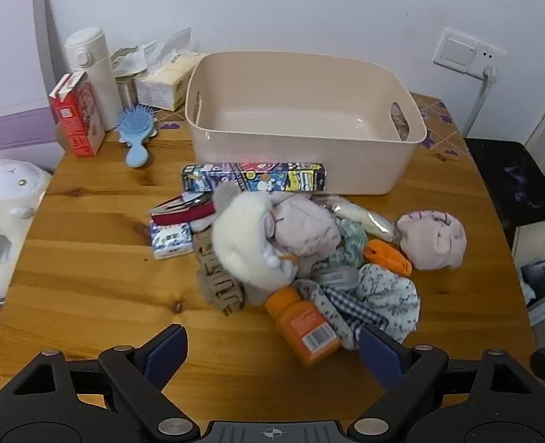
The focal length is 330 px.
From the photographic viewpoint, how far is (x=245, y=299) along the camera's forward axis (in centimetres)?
36.9

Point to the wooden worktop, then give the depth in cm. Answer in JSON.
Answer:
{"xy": [96, 280], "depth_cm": 36.9}

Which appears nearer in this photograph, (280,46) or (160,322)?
(160,322)

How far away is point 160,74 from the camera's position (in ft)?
1.68

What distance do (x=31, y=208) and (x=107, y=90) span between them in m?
0.27

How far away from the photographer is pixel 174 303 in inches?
14.26

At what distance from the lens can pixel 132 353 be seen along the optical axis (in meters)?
0.09

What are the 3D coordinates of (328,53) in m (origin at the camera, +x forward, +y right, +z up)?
(0.618, 0.114, 0.348)

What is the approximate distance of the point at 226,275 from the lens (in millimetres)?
348

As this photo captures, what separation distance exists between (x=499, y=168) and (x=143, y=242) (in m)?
0.78

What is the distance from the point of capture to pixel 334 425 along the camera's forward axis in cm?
5.9

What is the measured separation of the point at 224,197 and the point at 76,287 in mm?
224

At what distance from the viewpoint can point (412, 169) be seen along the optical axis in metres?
0.53

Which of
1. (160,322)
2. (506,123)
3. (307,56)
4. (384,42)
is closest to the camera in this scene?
(160,322)

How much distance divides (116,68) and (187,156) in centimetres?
24.2

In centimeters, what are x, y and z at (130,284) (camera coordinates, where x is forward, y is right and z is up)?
(37.0, -17.2, -7.3)

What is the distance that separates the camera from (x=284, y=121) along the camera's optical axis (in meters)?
0.55

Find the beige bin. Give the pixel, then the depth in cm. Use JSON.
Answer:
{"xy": [301, 155], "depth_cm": 38.6}

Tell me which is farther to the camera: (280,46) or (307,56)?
(280,46)
